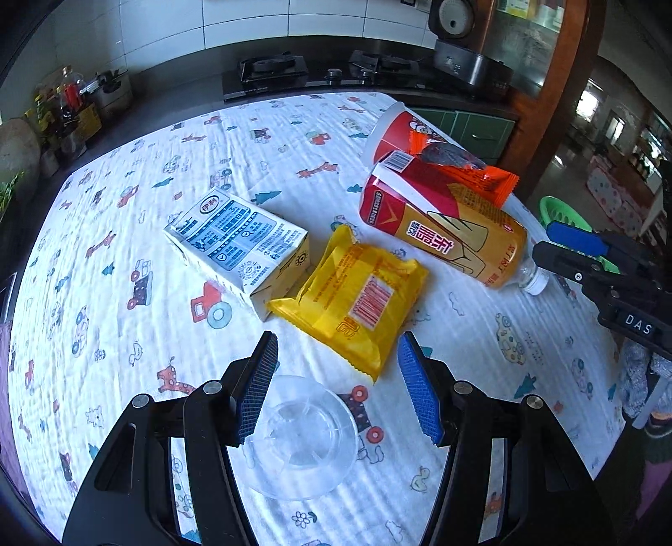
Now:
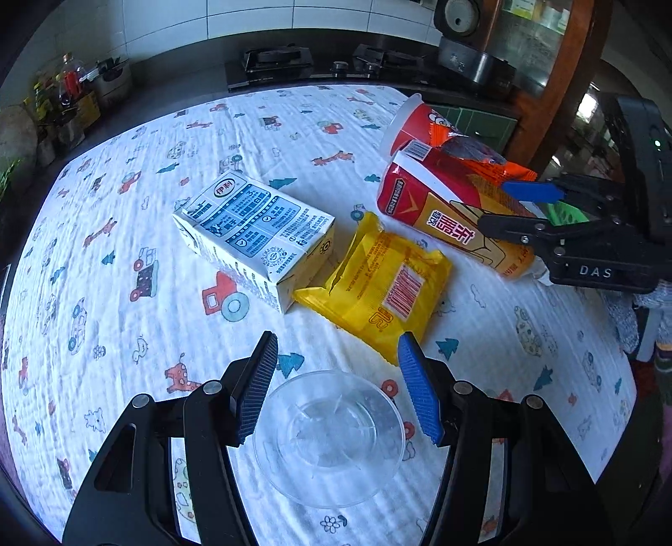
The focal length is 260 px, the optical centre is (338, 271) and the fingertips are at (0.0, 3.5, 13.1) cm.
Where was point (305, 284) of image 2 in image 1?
[282, 294]
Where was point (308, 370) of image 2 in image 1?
[282, 374]
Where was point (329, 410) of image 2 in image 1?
[301, 412]
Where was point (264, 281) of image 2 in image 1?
[239, 292]
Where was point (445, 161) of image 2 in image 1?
[424, 170]
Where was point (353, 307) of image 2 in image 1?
[321, 317]
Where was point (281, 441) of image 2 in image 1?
[256, 439]
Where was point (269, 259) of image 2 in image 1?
[245, 272]
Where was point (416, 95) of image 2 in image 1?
[397, 103]
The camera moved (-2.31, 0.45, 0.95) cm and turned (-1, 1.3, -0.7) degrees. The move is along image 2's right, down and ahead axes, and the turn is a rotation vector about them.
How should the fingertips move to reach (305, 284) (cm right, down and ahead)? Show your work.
Same point in image 1: (282, 294)
Lens distortion: small
Without the rotation = (282, 294) rotated by (1, -1.3, 0.7) degrees = (276, 289)
Shift in x = 276 − 305 = -29 px
Pixels from centre = 276 − 338 = -62 px
Depth = (focal length × move right − pixels from centre × move ahead) ÷ shift = (260 × (-2.31) − (-62) × 0.95) ÷ (-29) = (-600.6 − (-58.9)) ÷ (-29) = -541.7 ÷ (-29) = 18.7 cm
Right of the camera = (x − centre x) × depth ÷ focal length = (305 − 338) × 18.7 ÷ 260 = -2.4 cm
Down from the camera = (y − centre y) × depth ÷ focal length = (284 − 271) × 18.7 ÷ 260 = 0.9 cm
Offset = (right, down, depth) − fingertips = (-2.4, 0.9, 18.7) − (0.0, 3.5, 13.1) = (-2.4, -2.6, 5.6) cm
Would closing now pinch that exact spot? no
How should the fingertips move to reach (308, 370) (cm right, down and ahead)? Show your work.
Same point in image 1: (282, 374)
Lens distortion: small
Without the rotation = (282, 374) rotated by (1, -1.3, 0.7) degrees = (275, 369)
Shift in x = 275 − 308 = -33 px
Pixels from centre = 275 − 338 = -63 px
Depth = (focal length × move right − pixels from centre × move ahead) ÷ shift = (260 × (-2.31) − (-63) × 0.95) ÷ (-33) = (-600.6 − (-59.85)) ÷ (-33) = -540.75 ÷ (-33) = 16.4 cm
Right of the camera ≈ -2.0 cm
Down from the camera ≈ 6.6 cm
Offset = (right, down, depth) − fingertips = (-2.0, 6.6, 16.4) − (0.0, 3.5, 13.1) = (-2.0, 3.1, 3.3) cm
Would closing now pinch that exact spot? no
